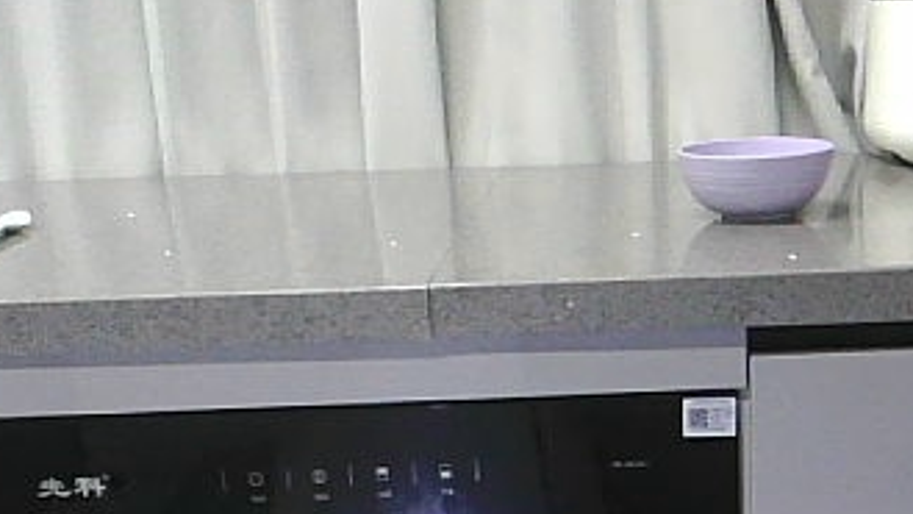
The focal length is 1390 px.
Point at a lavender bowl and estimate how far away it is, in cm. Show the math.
Pixel: (745, 176)
Edges: (686, 179), (822, 179)
Apparent span = 822 - 686 = 136 px
True span ≈ 11.2 cm
Depth = focal length × true span / apparent span = 1390 × 11.2 / 136 = 114.5 cm
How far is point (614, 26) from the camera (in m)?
1.562
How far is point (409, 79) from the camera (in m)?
1.559
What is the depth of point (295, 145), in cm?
158.8
